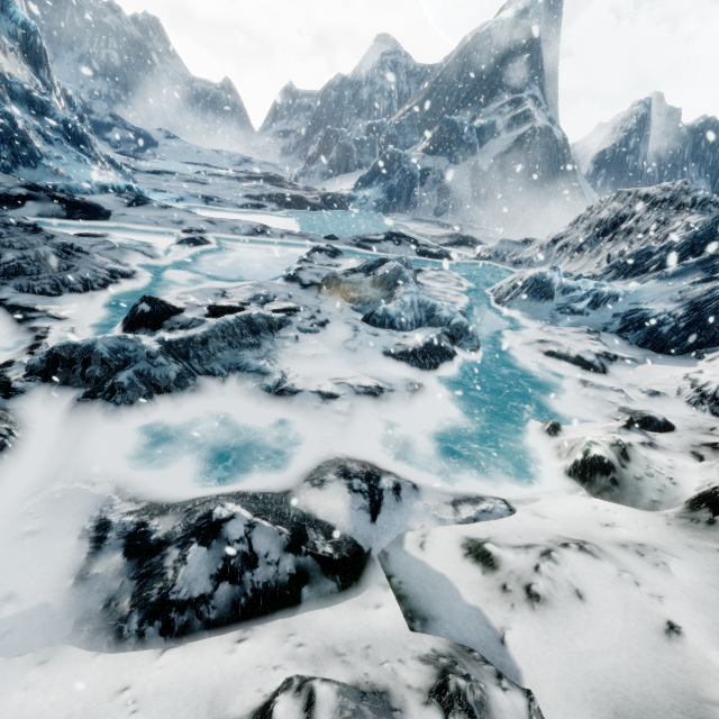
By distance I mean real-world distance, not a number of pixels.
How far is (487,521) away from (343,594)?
181 centimetres

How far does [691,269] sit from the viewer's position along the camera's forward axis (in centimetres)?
1176

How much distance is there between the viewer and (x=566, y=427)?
247 inches

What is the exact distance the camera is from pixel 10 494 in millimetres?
3672

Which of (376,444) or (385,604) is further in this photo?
(376,444)

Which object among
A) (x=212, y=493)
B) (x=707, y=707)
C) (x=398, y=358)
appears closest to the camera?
(x=707, y=707)

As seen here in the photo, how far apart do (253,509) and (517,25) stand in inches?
2788

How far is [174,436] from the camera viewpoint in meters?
4.87

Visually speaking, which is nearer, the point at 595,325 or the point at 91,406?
the point at 91,406

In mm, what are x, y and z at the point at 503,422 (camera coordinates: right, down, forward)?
(2605, 1146, 6488)

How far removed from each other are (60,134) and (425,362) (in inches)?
954

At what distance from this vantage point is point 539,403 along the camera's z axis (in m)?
7.20

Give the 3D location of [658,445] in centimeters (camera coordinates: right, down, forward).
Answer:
(464, 133, 557)

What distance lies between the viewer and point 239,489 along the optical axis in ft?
13.3

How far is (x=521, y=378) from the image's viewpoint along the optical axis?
26.7 feet

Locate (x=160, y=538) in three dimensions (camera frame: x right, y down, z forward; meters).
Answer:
(-1.69, 1.52, 3.05)

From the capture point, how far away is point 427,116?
172 feet

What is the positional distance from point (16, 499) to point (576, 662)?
5129mm

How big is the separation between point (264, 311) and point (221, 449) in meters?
3.63

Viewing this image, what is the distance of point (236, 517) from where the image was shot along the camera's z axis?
3.03 m

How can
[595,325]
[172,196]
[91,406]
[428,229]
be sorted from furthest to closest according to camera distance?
1. [428,229]
2. [172,196]
3. [595,325]
4. [91,406]

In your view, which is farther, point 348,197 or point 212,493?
point 348,197

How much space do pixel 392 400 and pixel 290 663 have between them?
3944mm
